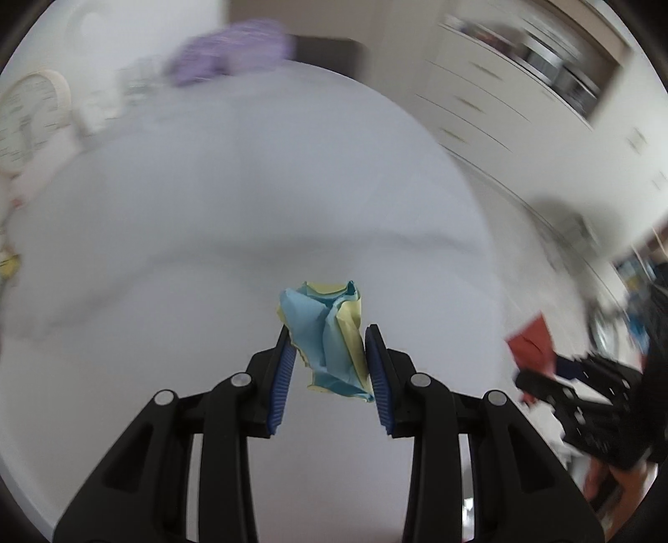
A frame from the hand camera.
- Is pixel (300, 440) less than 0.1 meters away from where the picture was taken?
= No.
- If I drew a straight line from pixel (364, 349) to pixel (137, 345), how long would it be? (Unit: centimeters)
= 25.3
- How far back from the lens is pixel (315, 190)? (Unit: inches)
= 13.4
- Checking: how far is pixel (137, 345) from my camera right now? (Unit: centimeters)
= 21.7
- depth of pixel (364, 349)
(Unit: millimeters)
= 115
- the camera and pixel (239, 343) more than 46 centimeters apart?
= No.
